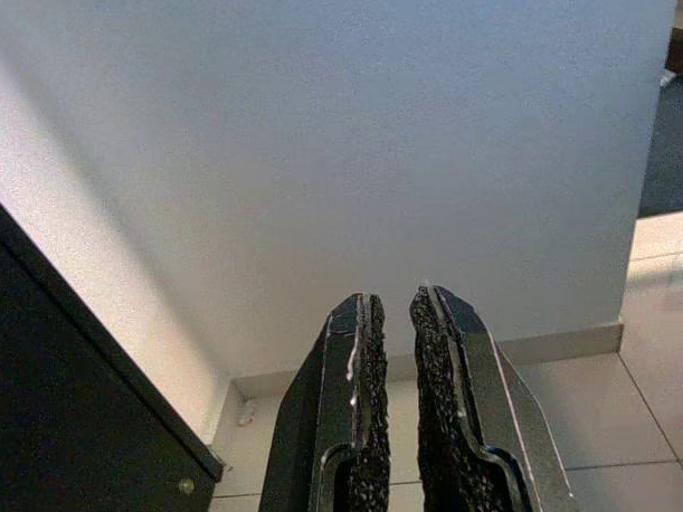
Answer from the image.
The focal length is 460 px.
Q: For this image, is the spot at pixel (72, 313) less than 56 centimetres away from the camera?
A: no
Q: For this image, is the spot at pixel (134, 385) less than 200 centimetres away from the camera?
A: yes
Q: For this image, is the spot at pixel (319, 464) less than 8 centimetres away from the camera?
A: yes
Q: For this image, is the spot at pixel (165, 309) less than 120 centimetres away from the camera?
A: yes
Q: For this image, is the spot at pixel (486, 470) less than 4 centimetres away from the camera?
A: no
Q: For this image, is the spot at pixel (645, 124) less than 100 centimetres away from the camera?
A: yes
